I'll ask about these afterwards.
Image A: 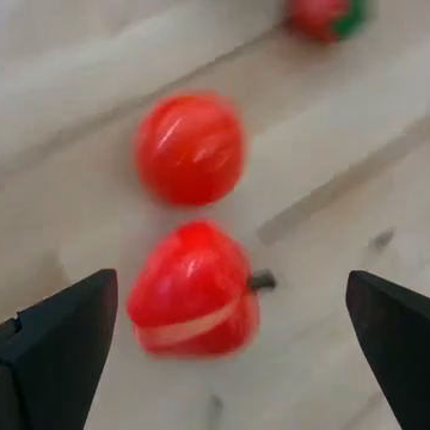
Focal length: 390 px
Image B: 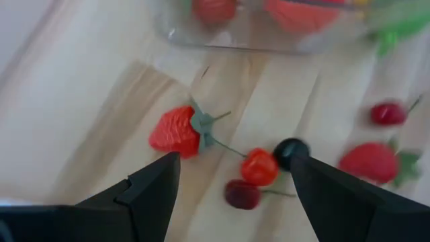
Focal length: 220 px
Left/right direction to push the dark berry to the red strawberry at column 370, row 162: right.
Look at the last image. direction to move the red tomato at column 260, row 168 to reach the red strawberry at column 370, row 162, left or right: right
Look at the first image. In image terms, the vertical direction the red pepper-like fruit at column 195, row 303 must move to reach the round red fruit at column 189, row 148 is up.
